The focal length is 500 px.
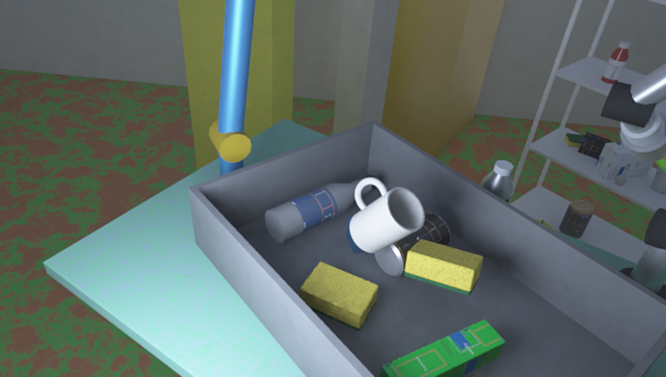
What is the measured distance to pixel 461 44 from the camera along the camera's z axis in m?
2.353

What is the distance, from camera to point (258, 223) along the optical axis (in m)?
0.903

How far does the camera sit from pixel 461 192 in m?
0.867

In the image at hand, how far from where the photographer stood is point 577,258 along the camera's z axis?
0.733 m

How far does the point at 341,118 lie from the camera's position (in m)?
2.223

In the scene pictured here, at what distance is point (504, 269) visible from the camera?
850 mm

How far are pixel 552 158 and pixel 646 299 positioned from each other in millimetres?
1147

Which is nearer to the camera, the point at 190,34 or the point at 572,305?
the point at 572,305

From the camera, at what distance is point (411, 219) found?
0.749 metres

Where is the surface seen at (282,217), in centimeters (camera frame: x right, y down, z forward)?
(-8.5, 4.9, 83.4)

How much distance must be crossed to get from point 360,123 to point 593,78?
0.923 m

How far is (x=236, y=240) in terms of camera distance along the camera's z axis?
697 millimetres

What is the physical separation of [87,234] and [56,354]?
588 mm

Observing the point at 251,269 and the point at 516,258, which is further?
the point at 516,258

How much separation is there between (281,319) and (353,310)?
0.108 metres

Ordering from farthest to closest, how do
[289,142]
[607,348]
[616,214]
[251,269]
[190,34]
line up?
[616,214]
[190,34]
[289,142]
[607,348]
[251,269]

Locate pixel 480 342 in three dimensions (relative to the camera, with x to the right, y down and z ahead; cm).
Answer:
(20.2, 21.0, 68.4)
